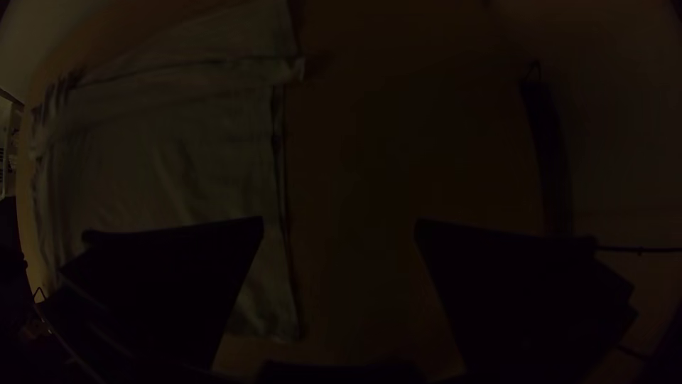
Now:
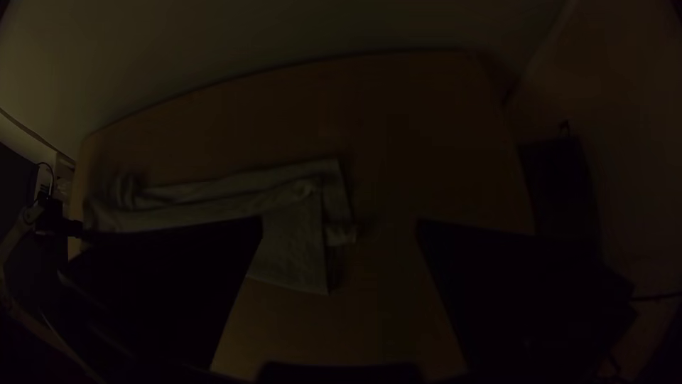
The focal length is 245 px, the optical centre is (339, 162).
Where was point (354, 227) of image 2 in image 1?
[302, 59]
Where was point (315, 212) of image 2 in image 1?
[256, 47]
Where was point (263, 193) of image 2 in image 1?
[198, 39]
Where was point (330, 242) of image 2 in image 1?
[271, 79]
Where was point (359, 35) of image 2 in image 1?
out of view
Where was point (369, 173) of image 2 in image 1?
[324, 12]
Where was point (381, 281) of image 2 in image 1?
[339, 130]
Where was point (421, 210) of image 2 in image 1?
[388, 49]
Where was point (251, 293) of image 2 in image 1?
[169, 163]
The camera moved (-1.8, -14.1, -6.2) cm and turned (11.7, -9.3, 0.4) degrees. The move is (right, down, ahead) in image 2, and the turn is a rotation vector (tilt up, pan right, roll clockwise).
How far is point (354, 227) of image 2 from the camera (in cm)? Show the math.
Same point in image 1: (302, 59)
Lens distortion: too large to triangulate
Depth ~ 31.4 cm
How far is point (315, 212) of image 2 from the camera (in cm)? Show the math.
Same point in image 1: (256, 47)
Lens distortion: too large to triangulate
Depth ~ 32.6 cm
